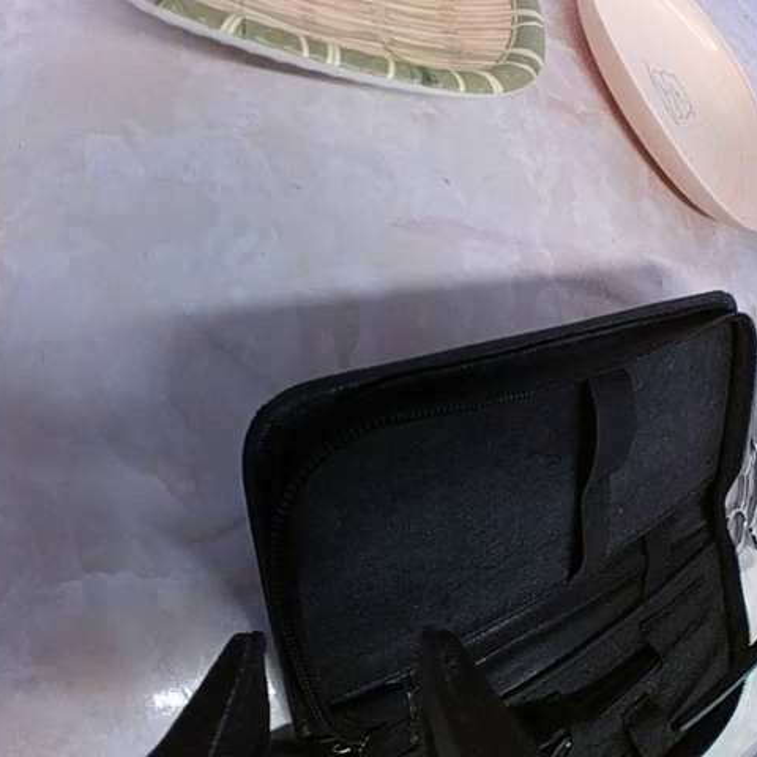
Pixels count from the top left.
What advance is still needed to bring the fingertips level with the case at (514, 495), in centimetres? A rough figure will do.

About 6 centimetres.

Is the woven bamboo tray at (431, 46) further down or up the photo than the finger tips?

Up.

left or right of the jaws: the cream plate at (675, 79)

Right.

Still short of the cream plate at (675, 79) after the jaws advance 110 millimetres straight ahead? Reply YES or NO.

YES.

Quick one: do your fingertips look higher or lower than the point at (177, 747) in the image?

Higher.

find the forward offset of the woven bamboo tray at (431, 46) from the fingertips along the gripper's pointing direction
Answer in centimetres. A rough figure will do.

About 14 centimetres.

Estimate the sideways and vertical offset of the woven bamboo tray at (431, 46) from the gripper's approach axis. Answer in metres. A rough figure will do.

Right 0.03 metres, up 0.12 metres.

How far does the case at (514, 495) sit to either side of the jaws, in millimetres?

Right 49 millimetres.

